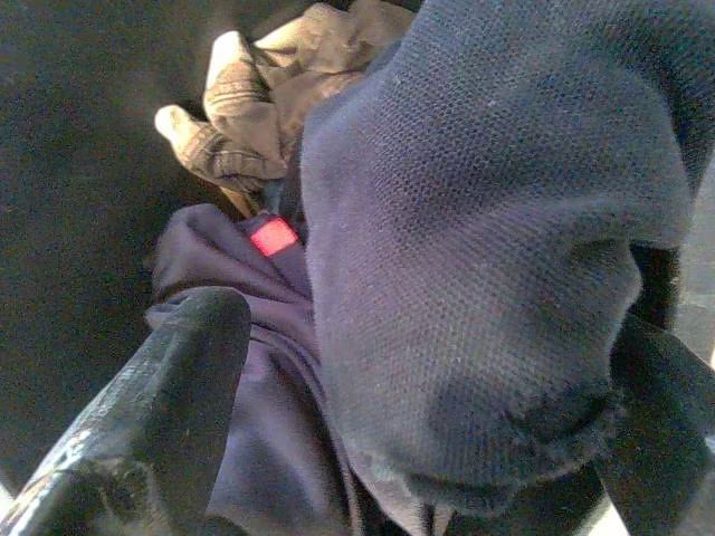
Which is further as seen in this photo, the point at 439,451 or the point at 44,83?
the point at 44,83

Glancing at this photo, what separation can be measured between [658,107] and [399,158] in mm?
36

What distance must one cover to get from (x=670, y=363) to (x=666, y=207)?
26mm

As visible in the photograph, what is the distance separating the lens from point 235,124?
257 mm

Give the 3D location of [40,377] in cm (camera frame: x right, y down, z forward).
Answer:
(-16.2, 5.6, 23.0)

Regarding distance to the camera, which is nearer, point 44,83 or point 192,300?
point 192,300

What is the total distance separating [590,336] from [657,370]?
0.02 metres

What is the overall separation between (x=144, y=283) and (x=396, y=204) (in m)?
0.25

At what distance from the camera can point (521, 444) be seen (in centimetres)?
6.1

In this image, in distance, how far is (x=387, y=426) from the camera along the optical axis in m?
0.07

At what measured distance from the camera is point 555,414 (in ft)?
0.20

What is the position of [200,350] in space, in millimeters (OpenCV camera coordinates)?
(-26, 13, 73)

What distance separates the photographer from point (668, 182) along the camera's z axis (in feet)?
0.20

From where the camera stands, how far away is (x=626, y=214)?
58 millimetres

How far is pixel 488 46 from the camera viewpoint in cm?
6.5

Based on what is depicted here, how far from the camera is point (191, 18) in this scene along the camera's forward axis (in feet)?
0.76
